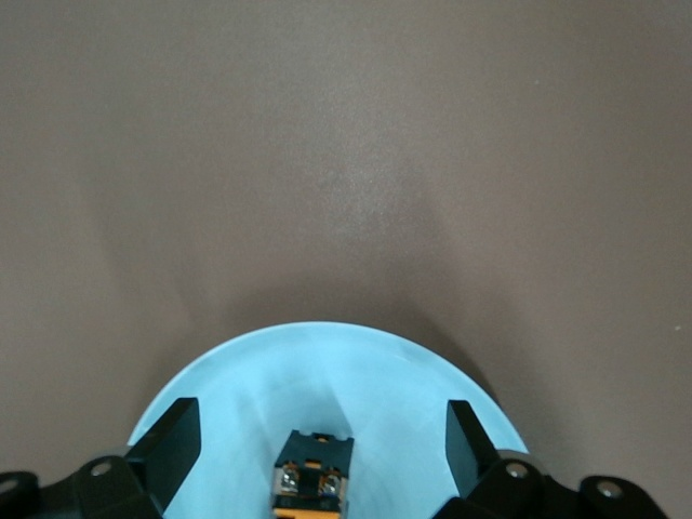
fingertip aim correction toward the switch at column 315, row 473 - left 0.3 cm, then down 1.9 cm
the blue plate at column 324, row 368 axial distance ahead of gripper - 2.4 cm
